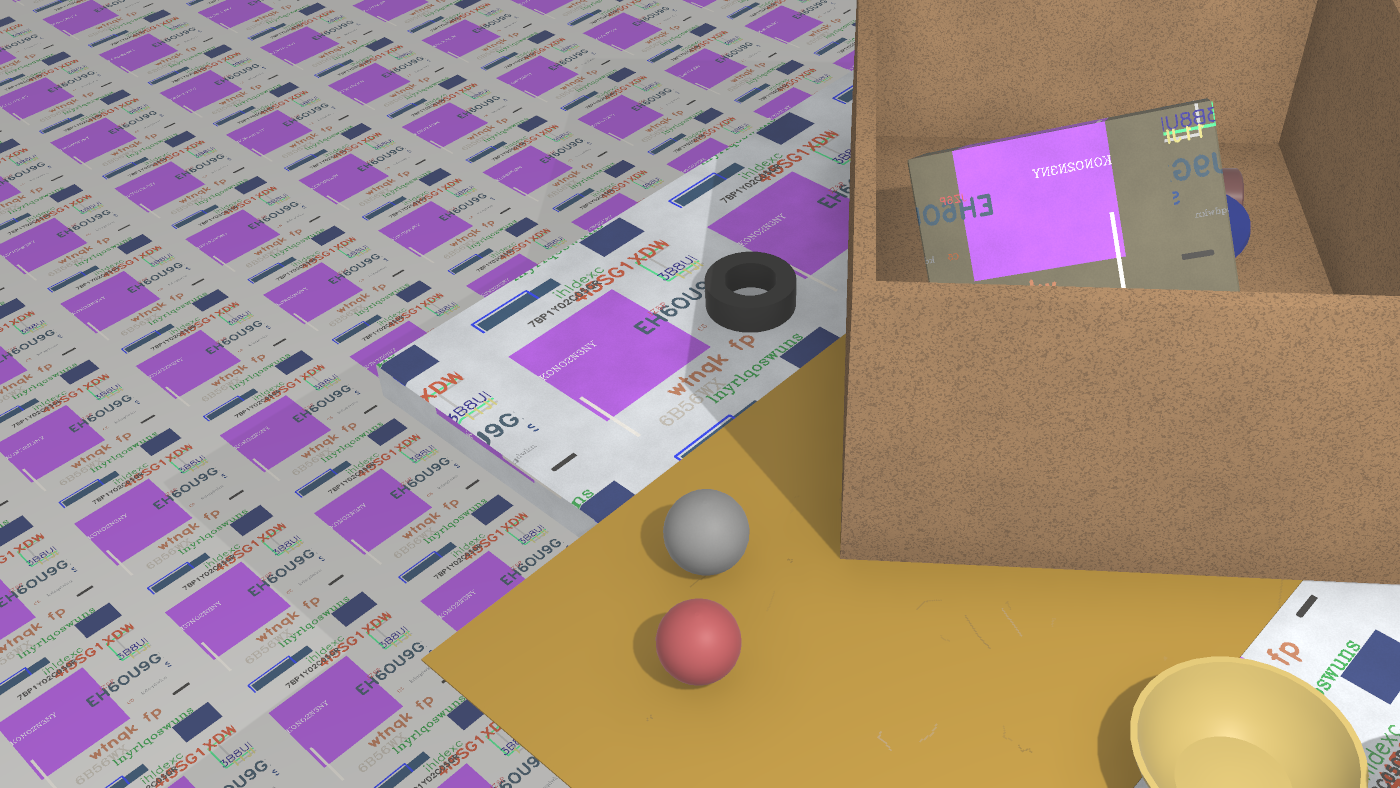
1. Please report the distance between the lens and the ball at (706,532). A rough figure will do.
Approx. 71 cm.
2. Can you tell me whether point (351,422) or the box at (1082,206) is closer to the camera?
The box at (1082,206).
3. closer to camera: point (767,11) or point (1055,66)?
Point (1055,66).
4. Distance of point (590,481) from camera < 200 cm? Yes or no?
Yes.
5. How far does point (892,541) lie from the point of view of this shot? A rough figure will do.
Approx. 73 cm.
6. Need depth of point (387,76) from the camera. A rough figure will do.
Approx. 230 cm.
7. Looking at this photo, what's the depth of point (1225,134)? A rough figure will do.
Approx. 100 cm.
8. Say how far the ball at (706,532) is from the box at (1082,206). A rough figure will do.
Approx. 26 cm.
